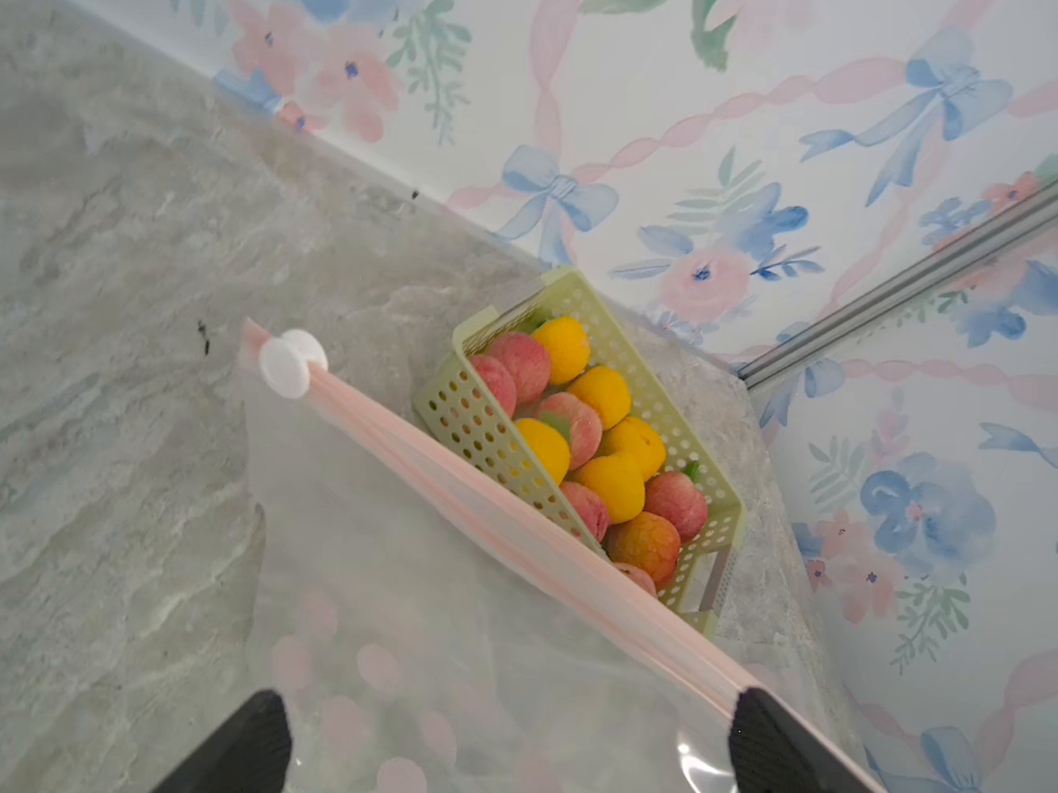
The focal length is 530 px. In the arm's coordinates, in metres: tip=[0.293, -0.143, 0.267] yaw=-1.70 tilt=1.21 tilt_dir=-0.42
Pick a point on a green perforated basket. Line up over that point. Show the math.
Green perforated basket: at (471, 408)
Spot straight below the gripper: (205, 785)
Gap right in the picture ≈ 0.100 m
Gap up in the picture ≈ 0.216 m
Picture right, in the arm's axes = (cos(yaw), sin(yaw)) = (cos(-1.70), sin(-1.70)) = (-0.129, -0.992)
Picture up, in the arm's axes = (-sin(yaw), cos(yaw)) = (0.992, -0.129)
Move = gap right × picture right + gap up × picture up = 0.100 × (-0.129, -0.992) + 0.216 × (0.992, -0.129) = (0.201, -0.127) m
New position = tip + move = (0.293, -0.143) + (0.201, -0.127) = (0.494, -0.270) m
Length of the move = √(0.201² + (-0.127)²) = 0.238 m
Lined up to begin with (within 0.02 m)? 0.238 ≥ 0.02, so no
